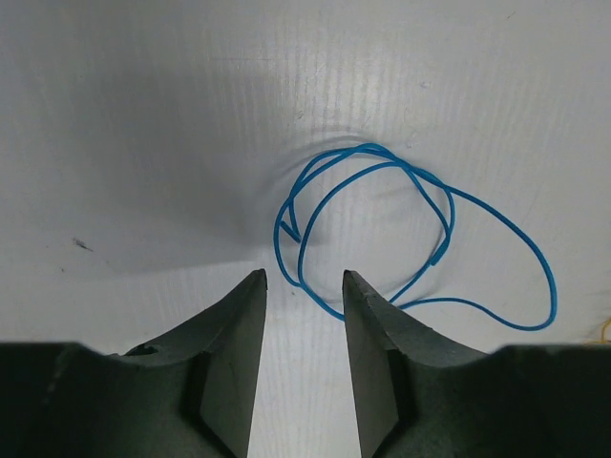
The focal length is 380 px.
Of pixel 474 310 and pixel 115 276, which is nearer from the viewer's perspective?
pixel 115 276

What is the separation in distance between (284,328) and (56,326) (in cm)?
9.6

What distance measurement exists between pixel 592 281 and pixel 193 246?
227 millimetres

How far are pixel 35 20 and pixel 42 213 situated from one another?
0.200 feet

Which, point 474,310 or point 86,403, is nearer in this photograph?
point 86,403

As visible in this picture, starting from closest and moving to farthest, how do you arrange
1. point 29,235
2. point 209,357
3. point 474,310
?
point 209,357 → point 29,235 → point 474,310

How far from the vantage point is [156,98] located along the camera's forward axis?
0.12m

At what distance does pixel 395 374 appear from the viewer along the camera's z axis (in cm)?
6.1

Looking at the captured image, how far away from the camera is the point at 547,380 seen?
0.101 ft

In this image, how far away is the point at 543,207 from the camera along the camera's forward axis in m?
0.18

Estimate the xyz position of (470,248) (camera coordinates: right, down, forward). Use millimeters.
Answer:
(80, 7, 185)

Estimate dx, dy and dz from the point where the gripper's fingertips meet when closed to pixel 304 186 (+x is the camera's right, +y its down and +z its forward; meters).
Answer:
(0.000, -0.036, -0.001)

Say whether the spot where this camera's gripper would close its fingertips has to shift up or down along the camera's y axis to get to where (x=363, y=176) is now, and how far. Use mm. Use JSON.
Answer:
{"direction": "up", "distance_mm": 41}

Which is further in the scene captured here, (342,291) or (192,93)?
(342,291)

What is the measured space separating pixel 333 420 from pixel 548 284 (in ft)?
0.48

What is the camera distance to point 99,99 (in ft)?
0.39

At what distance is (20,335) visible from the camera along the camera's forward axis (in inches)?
5.88

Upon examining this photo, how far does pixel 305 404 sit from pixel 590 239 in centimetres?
18.2

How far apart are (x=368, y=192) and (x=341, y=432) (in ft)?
0.52

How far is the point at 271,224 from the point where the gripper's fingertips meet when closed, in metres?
0.03

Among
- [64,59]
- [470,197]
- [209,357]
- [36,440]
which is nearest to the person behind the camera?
[36,440]

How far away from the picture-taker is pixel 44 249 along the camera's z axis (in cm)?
13.6

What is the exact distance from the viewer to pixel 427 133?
0.494ft

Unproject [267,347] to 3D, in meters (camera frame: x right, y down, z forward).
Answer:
(-0.020, 0.055, 0.183)

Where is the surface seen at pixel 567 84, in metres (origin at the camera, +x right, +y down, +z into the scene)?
(0.109, -0.063, 0.156)

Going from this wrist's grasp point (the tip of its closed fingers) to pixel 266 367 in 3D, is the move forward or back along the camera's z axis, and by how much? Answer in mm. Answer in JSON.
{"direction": "forward", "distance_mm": 39}

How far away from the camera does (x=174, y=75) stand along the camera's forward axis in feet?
0.40
